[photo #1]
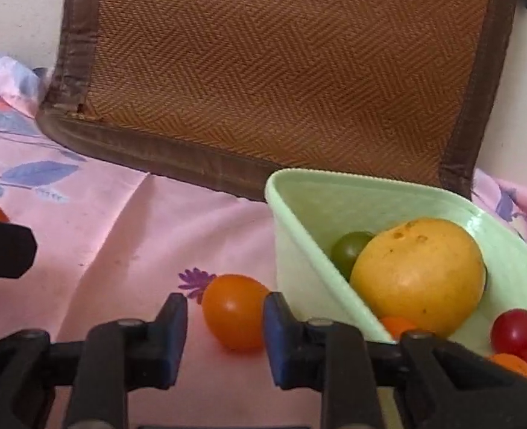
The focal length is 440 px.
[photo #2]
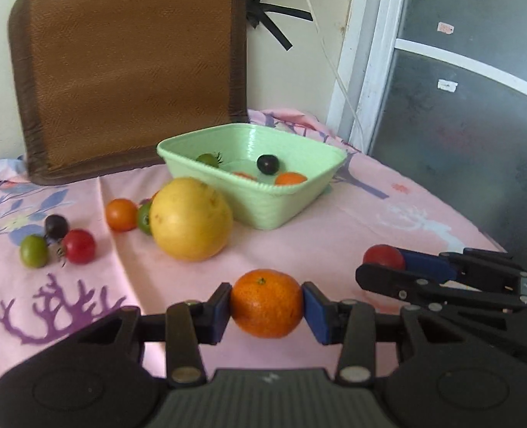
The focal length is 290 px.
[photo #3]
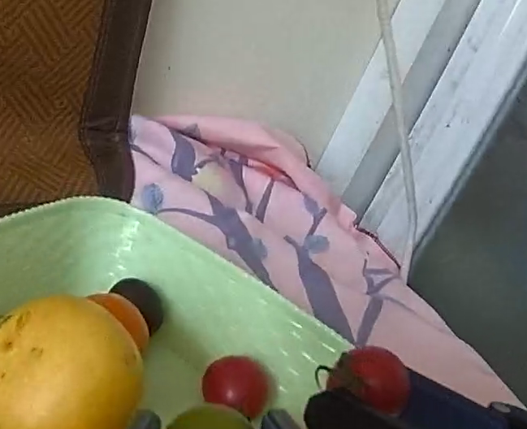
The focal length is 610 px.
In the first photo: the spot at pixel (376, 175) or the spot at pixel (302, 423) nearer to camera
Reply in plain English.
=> The spot at pixel (302, 423) is nearer the lens.
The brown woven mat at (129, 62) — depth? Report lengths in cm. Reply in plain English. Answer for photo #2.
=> Maybe 35 centimetres.
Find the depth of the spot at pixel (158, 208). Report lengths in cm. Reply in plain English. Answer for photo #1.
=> 26 centimetres or so.
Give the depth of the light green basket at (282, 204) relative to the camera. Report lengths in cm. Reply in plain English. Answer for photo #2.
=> About 24 centimetres.
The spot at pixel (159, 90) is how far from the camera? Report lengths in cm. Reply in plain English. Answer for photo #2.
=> I'd say 40 centimetres.
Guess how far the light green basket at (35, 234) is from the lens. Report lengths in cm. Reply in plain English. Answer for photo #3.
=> About 26 centimetres from the camera.
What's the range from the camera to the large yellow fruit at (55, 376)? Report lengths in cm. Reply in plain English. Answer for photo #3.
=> Its depth is about 18 centimetres.
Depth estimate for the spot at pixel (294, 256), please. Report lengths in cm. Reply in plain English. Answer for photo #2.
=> 24 centimetres.
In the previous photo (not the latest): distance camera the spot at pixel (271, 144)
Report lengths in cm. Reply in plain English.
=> It's roughly 39 centimetres from the lens.
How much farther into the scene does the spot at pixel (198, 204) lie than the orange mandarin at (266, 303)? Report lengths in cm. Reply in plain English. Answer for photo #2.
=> It's 7 centimetres farther away.
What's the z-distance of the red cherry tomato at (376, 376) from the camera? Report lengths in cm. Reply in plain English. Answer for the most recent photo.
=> It's roughly 19 centimetres from the lens.
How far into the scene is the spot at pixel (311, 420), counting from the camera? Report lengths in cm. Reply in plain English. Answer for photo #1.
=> Maybe 16 centimetres.
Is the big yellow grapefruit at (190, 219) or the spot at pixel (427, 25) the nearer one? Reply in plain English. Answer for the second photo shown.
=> The big yellow grapefruit at (190, 219), I think.
